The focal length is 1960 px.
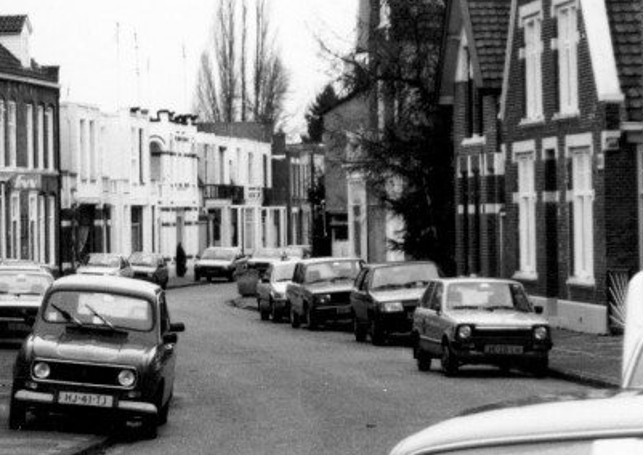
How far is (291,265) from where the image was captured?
57531 millimetres

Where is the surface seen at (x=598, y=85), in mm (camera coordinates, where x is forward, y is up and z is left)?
(40221, 2902, -5673)

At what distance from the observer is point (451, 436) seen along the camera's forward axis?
214 inches

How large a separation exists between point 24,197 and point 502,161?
2986 cm

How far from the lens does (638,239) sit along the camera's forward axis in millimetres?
39177

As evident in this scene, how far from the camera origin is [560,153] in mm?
43317

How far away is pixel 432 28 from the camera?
59.4 metres

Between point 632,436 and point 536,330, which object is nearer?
point 632,436

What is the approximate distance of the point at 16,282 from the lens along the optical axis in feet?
135

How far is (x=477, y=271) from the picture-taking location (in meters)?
52.2

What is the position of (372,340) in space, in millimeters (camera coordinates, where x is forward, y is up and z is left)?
(43271, -2488, -1129)

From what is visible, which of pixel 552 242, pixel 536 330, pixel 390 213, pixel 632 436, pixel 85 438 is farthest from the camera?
pixel 390 213

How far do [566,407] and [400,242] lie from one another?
5399 cm

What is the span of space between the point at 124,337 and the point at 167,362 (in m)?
0.76

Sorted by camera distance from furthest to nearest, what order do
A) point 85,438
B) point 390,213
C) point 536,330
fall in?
point 390,213, point 536,330, point 85,438

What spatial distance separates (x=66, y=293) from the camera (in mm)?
23808

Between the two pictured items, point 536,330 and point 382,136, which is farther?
point 382,136

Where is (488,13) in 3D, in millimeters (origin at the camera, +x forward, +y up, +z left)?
(52169, 5682, -4426)

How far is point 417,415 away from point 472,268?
2833 cm

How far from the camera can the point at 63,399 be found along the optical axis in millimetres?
22267

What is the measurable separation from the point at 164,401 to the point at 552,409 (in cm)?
1824

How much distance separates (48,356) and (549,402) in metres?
17.1

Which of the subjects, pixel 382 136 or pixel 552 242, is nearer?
pixel 552 242
